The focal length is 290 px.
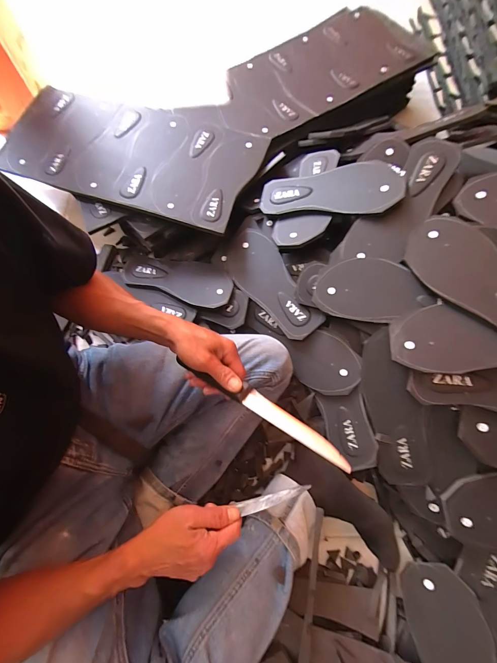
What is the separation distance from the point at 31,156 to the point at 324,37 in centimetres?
76.3

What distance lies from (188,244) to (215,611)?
64.5cm

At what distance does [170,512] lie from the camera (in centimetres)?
32.3

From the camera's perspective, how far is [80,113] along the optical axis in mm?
678

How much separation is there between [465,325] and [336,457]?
27.5 centimetres

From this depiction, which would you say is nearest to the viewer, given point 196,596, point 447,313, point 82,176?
point 196,596

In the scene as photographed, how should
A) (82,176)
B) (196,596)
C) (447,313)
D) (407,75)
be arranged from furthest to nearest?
(407,75) → (82,176) → (447,313) → (196,596)

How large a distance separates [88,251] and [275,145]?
19.89 inches

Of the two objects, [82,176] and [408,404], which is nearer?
[408,404]

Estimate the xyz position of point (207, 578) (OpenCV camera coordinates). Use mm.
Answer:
(-55, 331, 362)

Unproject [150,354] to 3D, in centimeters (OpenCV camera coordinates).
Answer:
(-16.7, 4.1, 47.5)

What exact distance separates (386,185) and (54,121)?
741 millimetres

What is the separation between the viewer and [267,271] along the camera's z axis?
0.594m

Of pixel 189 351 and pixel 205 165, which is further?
pixel 205 165

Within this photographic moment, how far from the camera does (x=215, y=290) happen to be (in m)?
0.594

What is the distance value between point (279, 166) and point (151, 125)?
0.996 ft

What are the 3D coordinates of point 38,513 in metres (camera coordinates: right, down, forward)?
(-0.283, 0.246, 0.361)

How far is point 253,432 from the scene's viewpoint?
1.672ft

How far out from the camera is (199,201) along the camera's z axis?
0.584 m

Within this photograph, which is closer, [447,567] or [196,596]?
[196,596]

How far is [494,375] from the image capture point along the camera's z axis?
401 mm

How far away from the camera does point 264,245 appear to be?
58.6cm

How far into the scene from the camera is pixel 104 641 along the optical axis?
296mm
